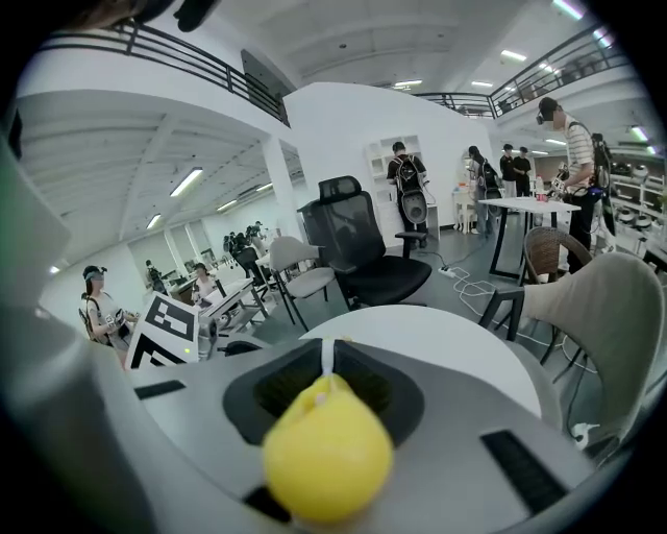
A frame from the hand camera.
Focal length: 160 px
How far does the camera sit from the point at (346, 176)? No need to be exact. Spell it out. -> one hundred eleven centimetres
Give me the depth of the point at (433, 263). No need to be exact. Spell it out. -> one hundred seventy-four centimetres
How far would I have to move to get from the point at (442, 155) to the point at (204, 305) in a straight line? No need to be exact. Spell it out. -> three hundred ninety-seven centimetres
